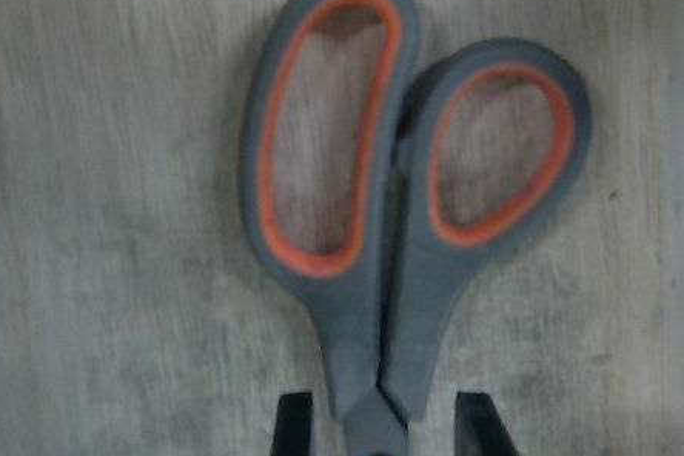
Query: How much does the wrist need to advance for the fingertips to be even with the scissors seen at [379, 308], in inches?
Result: 0.4 inches
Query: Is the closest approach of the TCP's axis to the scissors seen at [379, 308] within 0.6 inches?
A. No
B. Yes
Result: A.
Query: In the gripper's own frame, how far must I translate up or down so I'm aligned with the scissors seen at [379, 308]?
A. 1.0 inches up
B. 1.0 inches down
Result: A.
